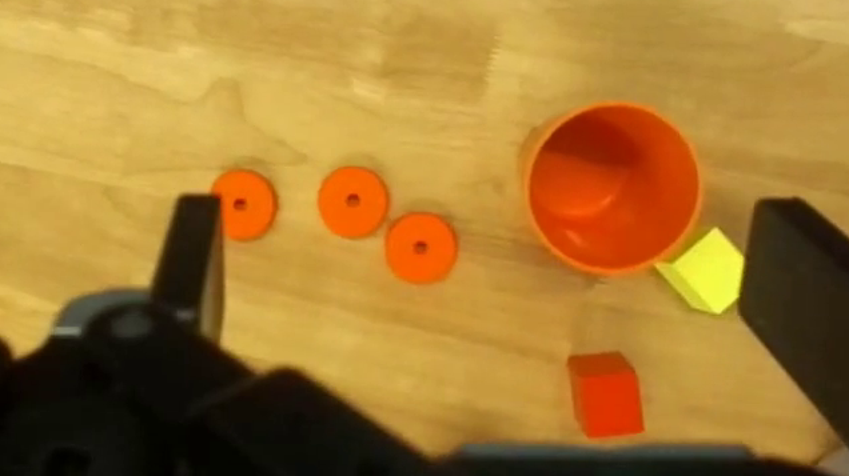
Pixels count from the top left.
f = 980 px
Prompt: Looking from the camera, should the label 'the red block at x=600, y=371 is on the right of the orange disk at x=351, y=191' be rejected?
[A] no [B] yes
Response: A

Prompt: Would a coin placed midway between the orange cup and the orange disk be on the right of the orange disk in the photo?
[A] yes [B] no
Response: A

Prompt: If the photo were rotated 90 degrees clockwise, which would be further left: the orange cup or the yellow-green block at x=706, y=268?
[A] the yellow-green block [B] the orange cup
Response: A

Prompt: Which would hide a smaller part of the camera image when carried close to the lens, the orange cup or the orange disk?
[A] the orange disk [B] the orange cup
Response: A

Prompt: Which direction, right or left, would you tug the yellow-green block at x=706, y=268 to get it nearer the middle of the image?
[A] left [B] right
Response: A

